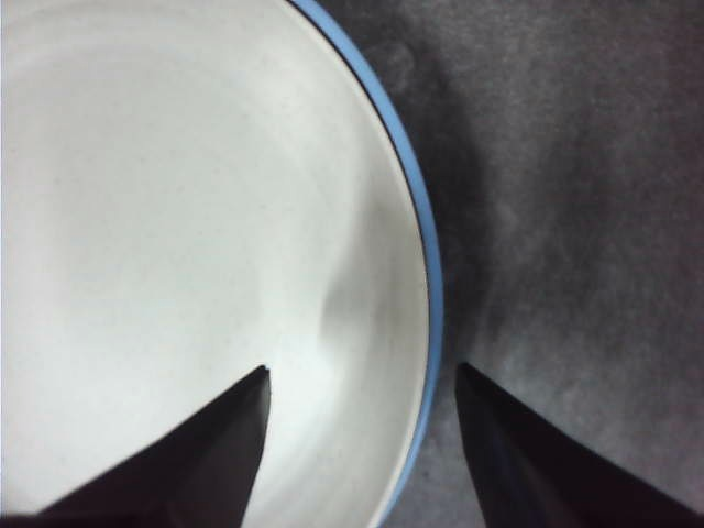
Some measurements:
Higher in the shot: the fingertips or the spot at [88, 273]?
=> the spot at [88, 273]
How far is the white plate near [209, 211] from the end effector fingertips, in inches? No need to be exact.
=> 3 in
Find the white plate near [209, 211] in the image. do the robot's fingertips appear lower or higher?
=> lower
